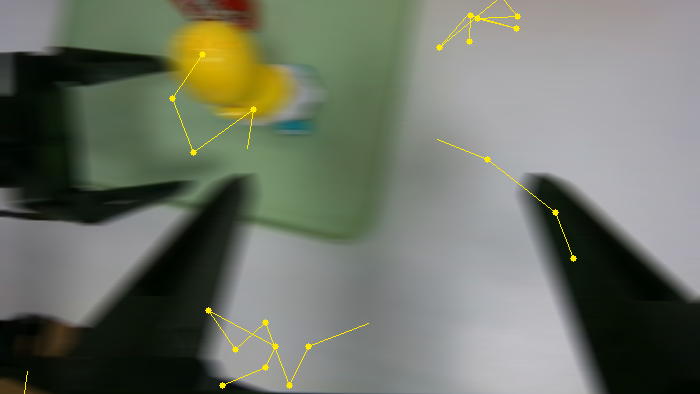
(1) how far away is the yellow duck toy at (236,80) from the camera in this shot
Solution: 0.239 metres
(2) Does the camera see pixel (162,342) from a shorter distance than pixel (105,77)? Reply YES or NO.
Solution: YES
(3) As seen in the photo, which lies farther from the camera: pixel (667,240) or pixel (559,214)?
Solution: pixel (667,240)
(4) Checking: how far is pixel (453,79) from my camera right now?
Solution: 0.299 metres
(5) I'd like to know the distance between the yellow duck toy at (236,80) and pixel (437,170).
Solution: 0.165 metres
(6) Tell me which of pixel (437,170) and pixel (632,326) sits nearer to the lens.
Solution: pixel (632,326)
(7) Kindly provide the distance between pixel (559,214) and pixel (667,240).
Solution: 0.231 metres
